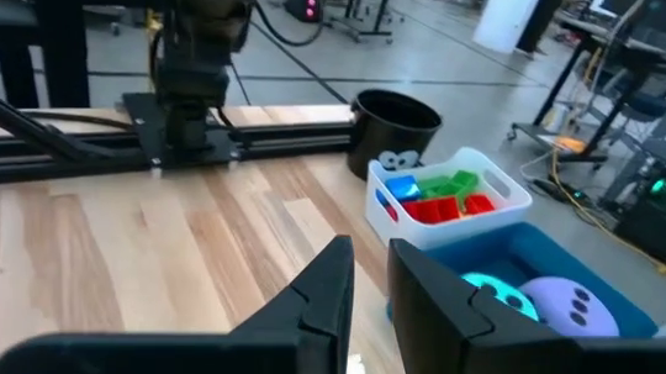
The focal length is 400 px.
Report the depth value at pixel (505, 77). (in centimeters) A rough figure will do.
Looks like 518 cm.
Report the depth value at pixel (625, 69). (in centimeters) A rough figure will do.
Looks like 288 cm.
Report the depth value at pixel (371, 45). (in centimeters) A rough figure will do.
Looks like 498 cm.
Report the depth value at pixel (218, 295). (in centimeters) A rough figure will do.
Looks like 41 cm.
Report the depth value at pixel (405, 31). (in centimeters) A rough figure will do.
Looks like 578 cm.
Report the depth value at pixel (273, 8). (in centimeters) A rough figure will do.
Looks like 523 cm.
